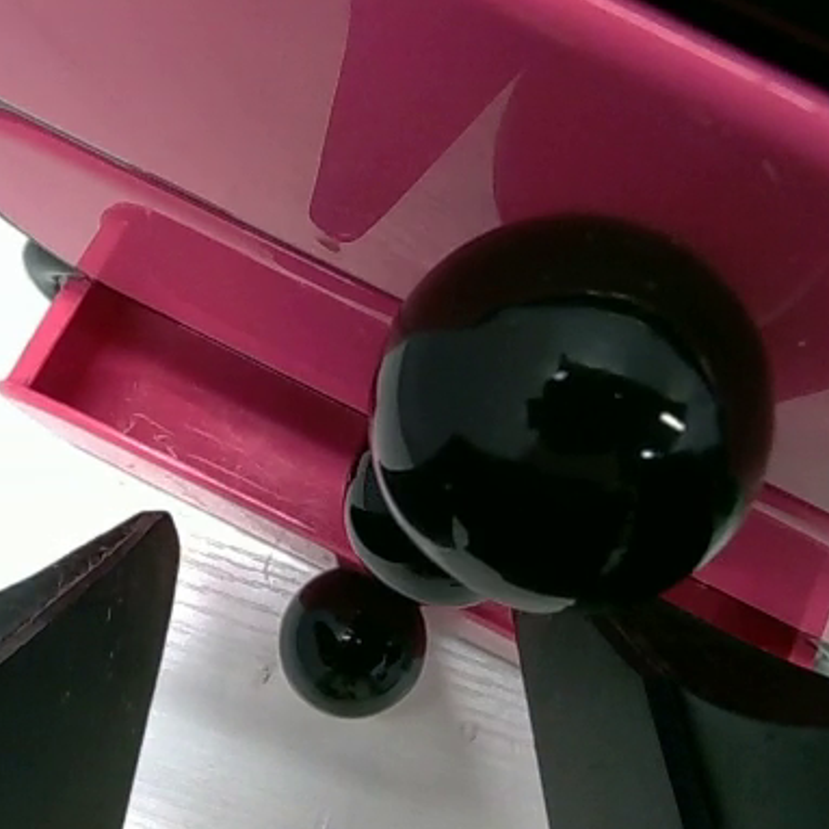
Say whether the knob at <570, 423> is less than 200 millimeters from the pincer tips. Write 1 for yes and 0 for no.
1

